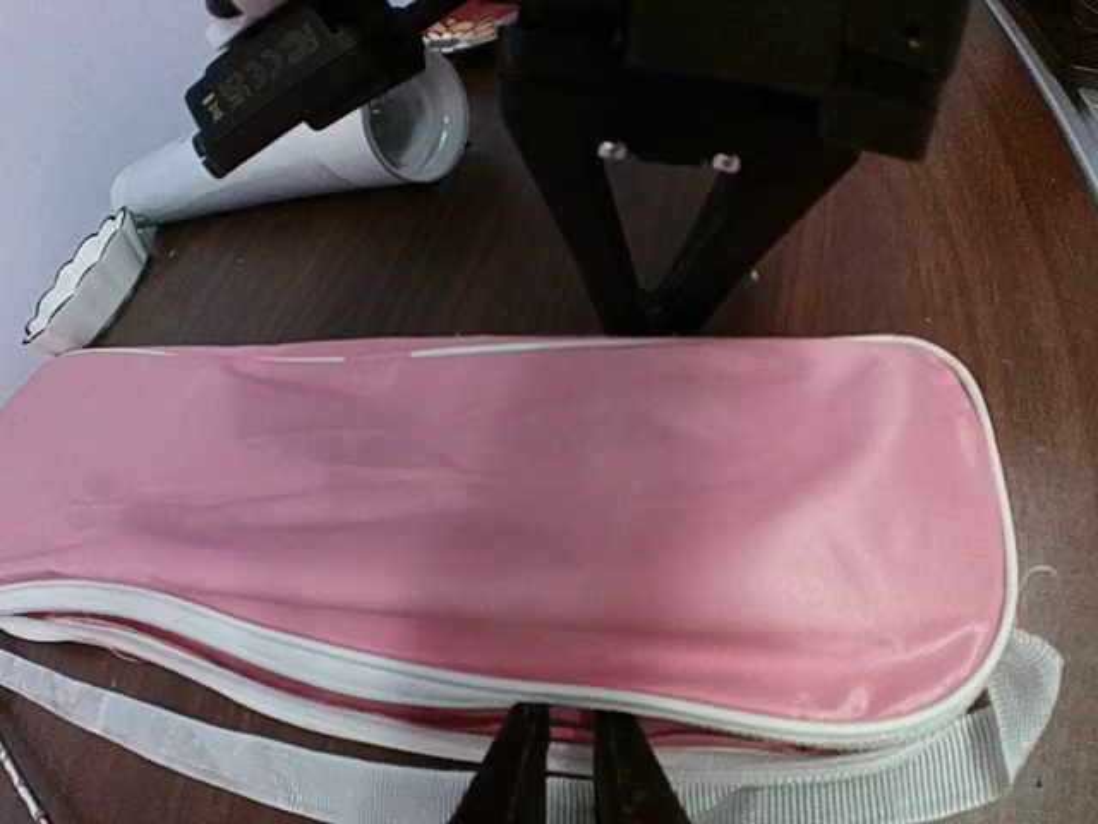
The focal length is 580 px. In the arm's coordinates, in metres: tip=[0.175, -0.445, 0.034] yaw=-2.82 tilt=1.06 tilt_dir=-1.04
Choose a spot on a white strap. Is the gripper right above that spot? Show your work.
White strap: at (951, 773)
Going straight down, the gripper lands at: (589, 733)
Error right in the image ≈ 0.070 m
Error up in the image ≈ -0.017 m
Image right, in the arm's axes = (cos(yaw), sin(yaw)) = (cos(-2.82), sin(-2.82)) = (-0.949, -0.316)
Image up, in the arm's axes = (-sin(yaw), cos(yaw)) = (0.316, -0.949)
Move = error right × image right + error up × image up = 0.070 × (-0.949, -0.316) + (-0.017) × (0.316, -0.949) = (-0.072, -0.006) m
New position = tip + move = (0.175, -0.445) + (-0.072, -0.006) = (0.103, -0.451) m
Length of the move = √((-0.072)² + (-0.006)²) = 0.072 m
Lined up (within 0.02 m)? 0.072 ≥ 0.02, so no
